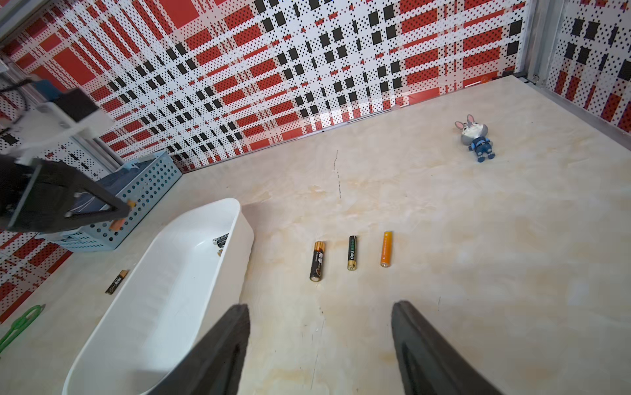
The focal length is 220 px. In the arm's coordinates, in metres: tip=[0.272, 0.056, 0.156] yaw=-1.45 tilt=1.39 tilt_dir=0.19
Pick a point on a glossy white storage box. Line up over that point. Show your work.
Glossy white storage box: pixel (182, 285)
Spot straight below the gripper: below the image
Error right in the image ~ -0.284 m
Error up in the image ~ 0.151 m
Image right, in the arm's axes = (cos(yaw), sin(yaw)) = (cos(-1.45), sin(-1.45)) = (0.121, -0.993)
Image up, in the arm's axes = (-sin(yaw), cos(yaw)) = (0.993, 0.121)
Move = error right * image right + error up * image up = -0.284 * (0.121, -0.993) + 0.151 * (0.993, 0.121) = (0.116, 0.300) m
Target = tip + move = (0.272, 0.056) + (0.116, 0.300) = (0.388, 0.356) m
Length of the move = sqrt(0.116**2 + 0.300**2) = 0.322 m
Lined up before the move (within 0.02 m)? 0.322 >= 0.02, so no
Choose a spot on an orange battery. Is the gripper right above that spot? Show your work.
Orange battery: pixel (386, 250)
Spot straight below the gripper: below the image
Error right in the image ~ 0.037 m
Error up in the image ~ 0.130 m
Image right, in the arm's axes = (cos(yaw), sin(yaw)) = (cos(-1.45), sin(-1.45)) = (0.121, -0.993)
Image up, in the arm's axes = (-sin(yaw), cos(yaw)) = (0.993, 0.121)
Move = error right * image right + error up * image up = 0.037 * (0.121, -0.993) + 0.130 * (0.993, 0.121) = (0.134, -0.021) m
Target = tip + move = (0.272, 0.056) + (0.134, -0.021) = (0.406, 0.035) m
Length of the move = sqrt(0.134**2 + (-0.021)**2) = 0.136 m
Lined up (within 0.02 m)? 0.136 >= 0.02, so no
